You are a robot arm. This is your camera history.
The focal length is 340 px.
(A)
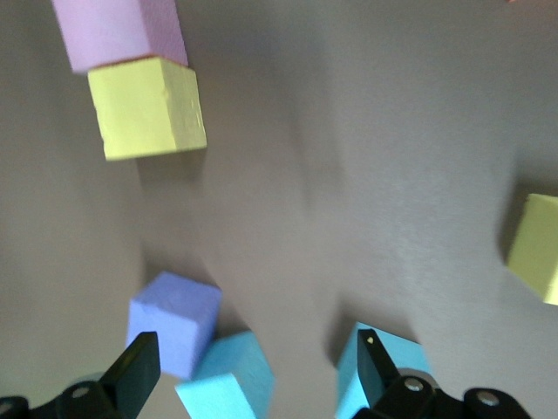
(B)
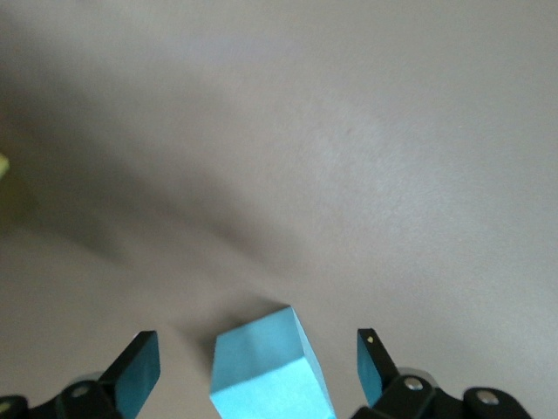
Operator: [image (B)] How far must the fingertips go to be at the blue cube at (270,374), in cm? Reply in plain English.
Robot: Straight-line range from the fingertips to the blue cube at (270,374): 4.7 cm.
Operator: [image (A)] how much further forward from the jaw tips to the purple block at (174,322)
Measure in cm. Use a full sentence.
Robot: The fingertips would draw level with the purple block at (174,322) after a forward move of 10.5 cm.
